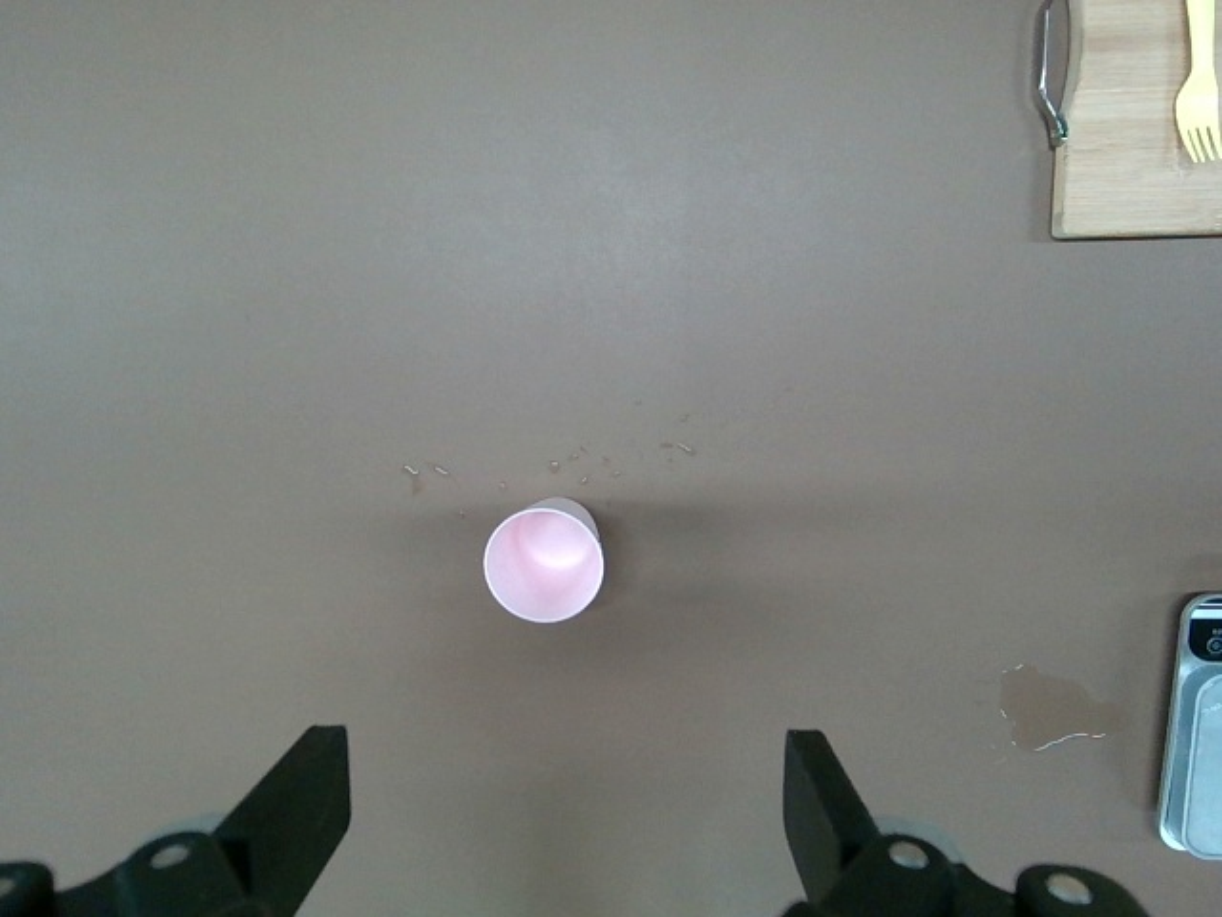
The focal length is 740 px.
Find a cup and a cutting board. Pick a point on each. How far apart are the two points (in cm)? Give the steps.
Cup: at (545, 553), depth ≈ 53.7 cm
Cutting board: at (1127, 180), depth ≈ 48.7 cm
Offset across the image ≈ 46.5 cm
Depth offset = 53.7 - 48.7 = 5.0 cm
Straight-line distance = sqrt(offset across the image^2 + depth offset^2) = sqrt(46.5^2 + 5.0^2) = 46.8 cm
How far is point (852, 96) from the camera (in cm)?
49.1
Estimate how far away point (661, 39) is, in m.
0.490
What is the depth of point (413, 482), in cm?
55.1
